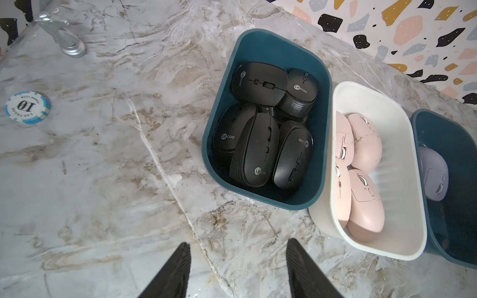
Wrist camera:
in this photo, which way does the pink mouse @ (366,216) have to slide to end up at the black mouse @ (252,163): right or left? left
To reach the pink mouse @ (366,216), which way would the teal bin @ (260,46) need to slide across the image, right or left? right
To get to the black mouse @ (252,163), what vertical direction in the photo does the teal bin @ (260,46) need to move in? down
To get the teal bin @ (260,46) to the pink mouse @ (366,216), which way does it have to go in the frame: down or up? down
